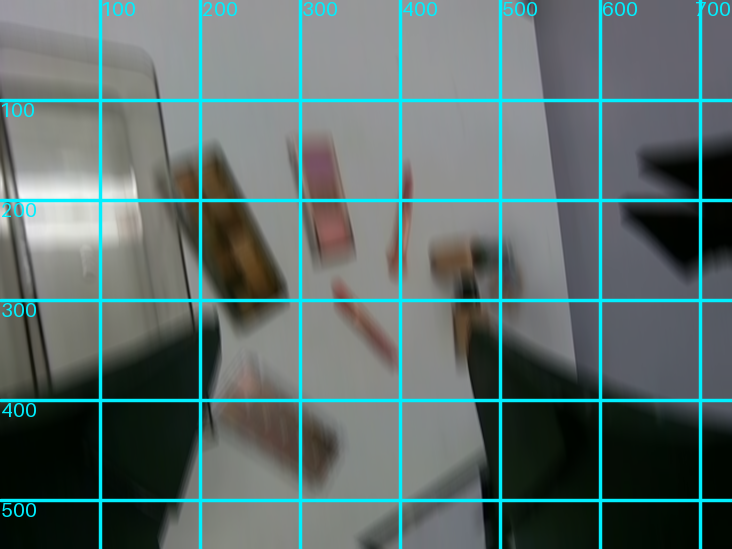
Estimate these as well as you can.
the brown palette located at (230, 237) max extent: 13.0 centimetres.
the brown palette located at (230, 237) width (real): 5.3 centimetres.
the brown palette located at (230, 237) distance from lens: 34.9 centimetres.
